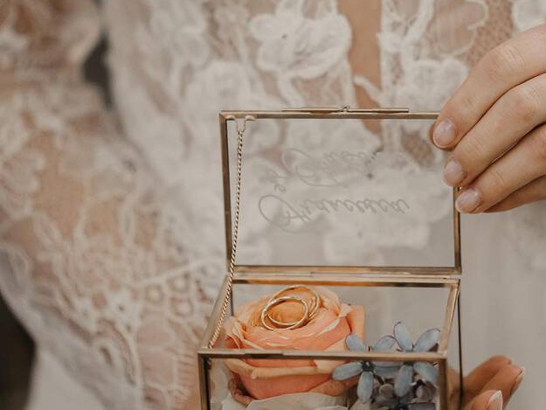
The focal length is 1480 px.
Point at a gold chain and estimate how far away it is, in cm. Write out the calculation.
Location: (236, 223)
Opposite edges: (213, 346), (245, 120)
Apparent size = sqrt((245 - 213)^2 + (346 - 120)^2) = 228 px
Real size: about 8.5 cm
Depth = focal length * real size / apparent size = 1480 * 8.5 / 228 = 55.2 cm
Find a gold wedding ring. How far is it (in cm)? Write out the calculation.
Location: (290, 297)
Opposite edges: (260, 322), (319, 295)
Apparent size = sqrt((319 - 260)^2 + (322 - 295)^2) = 65 px
Real size: about 2.0 cm
Depth = focal length * real size / apparent size = 1480 * 2.0 / 65 = 45.5 cm
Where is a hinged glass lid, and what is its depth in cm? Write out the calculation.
Location: (337, 192)
Opposite edges: (224, 171), (457, 216)
Apparent size = sqrt((457 - 224)^2 + (216 - 171)^2) = 237 px
Real size: about 8.8 cm
Depth = focal length * real size / apparent size = 1480 * 8.8 / 237 = 55.0 cm
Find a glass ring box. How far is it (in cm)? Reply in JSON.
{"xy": [334, 296], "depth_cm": 48.4}
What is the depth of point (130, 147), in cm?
64.2
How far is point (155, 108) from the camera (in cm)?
62.1
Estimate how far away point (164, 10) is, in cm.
58.5
